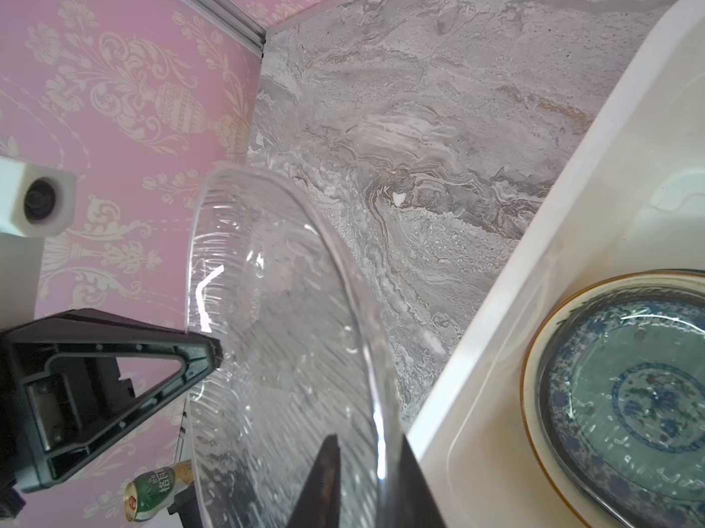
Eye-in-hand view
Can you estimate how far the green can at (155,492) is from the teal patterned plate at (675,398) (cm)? My estimate is 69.2 centimetres.
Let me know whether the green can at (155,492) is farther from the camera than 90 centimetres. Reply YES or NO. NO
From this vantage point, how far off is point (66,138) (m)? I'd say 0.534 metres.
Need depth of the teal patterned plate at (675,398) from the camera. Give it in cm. Roughly 22.5 centimetres.
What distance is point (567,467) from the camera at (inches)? It's 9.7 inches away.
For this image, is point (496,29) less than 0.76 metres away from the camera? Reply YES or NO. YES
